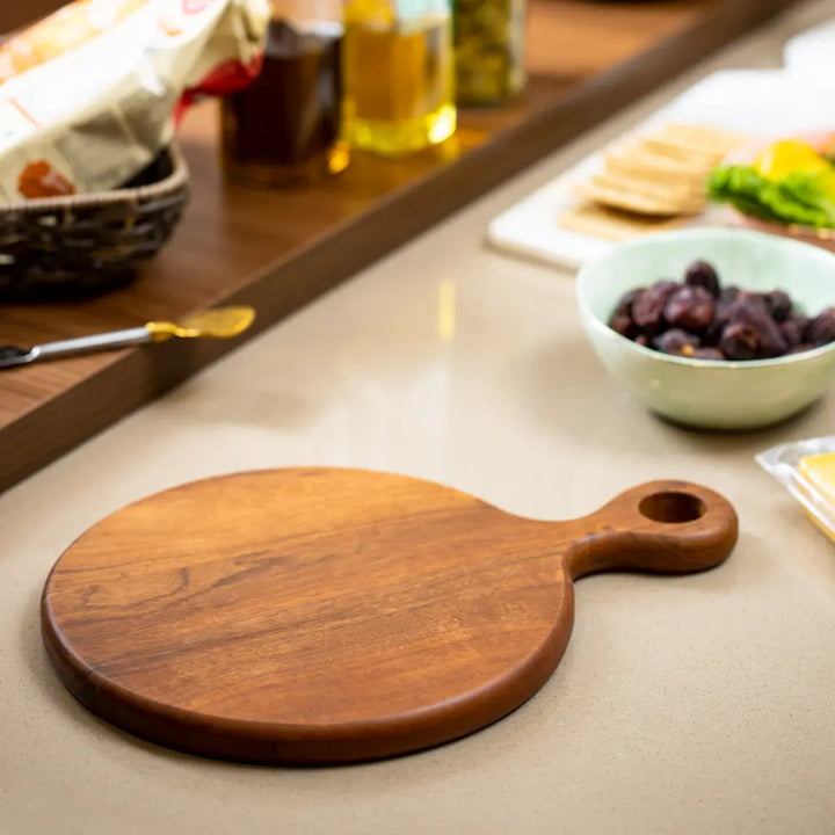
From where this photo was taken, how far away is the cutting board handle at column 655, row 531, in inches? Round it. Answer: ~37 inches
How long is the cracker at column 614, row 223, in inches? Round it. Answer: ~3 inches
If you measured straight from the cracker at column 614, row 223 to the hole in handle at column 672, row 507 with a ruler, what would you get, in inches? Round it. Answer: ~12 inches
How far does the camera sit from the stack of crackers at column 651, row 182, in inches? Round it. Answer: ~49 inches
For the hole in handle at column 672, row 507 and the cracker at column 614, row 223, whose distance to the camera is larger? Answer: The cracker
